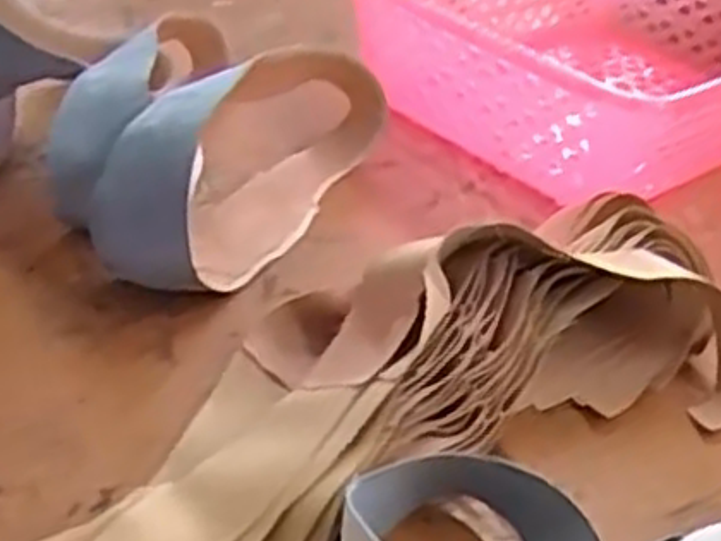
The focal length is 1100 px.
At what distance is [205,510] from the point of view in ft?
1.651

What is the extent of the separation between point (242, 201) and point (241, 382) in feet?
0.634

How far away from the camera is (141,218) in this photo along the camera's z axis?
0.643 metres

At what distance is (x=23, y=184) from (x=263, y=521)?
1.199ft

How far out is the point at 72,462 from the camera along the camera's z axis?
557 millimetres

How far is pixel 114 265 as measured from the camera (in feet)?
2.161

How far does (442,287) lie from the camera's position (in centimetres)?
58.9

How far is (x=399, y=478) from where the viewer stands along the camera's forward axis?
20.55 inches

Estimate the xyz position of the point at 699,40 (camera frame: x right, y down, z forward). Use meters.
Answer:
(0.323, -0.219, 1.044)

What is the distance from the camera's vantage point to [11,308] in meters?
0.654

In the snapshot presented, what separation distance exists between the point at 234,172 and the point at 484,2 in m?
0.328

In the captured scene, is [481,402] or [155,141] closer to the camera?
[481,402]

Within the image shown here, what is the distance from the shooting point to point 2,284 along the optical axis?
672 mm

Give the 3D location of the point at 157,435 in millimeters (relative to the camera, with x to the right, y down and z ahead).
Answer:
(-107, 87, 582)

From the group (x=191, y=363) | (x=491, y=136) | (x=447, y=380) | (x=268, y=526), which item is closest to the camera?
(x=268, y=526)

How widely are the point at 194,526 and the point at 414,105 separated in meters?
0.497

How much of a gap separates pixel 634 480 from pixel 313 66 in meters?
0.377

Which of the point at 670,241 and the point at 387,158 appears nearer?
the point at 670,241

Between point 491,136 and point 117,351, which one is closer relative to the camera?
point 117,351

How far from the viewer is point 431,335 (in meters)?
0.564

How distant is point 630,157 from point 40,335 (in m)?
0.405

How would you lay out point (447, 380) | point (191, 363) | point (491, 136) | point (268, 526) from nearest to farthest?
point (268, 526) < point (447, 380) < point (191, 363) < point (491, 136)

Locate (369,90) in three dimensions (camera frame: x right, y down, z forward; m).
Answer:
(0.007, -0.136, 0.833)
